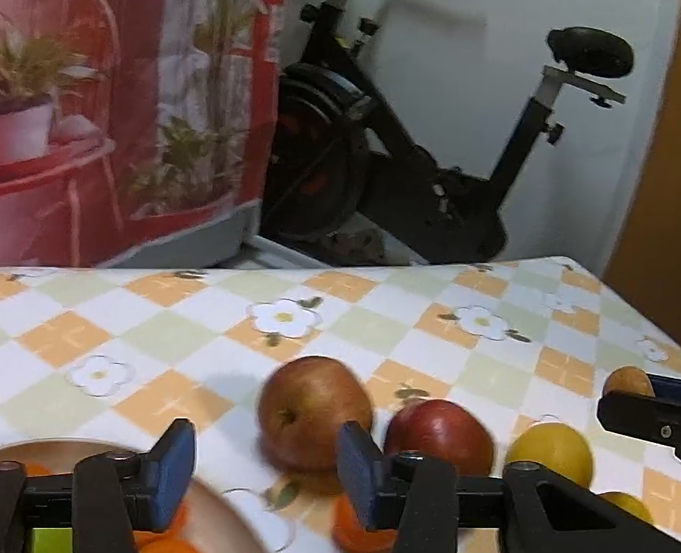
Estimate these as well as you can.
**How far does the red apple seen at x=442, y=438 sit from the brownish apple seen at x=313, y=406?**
68 millimeters

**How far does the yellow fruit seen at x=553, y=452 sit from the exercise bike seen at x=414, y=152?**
896 millimeters

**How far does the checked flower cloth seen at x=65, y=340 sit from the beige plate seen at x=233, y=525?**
205 millimeters

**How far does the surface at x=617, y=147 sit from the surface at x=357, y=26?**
758 millimeters

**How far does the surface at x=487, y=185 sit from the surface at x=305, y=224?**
532 millimeters

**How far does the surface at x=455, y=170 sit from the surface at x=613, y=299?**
547 millimeters

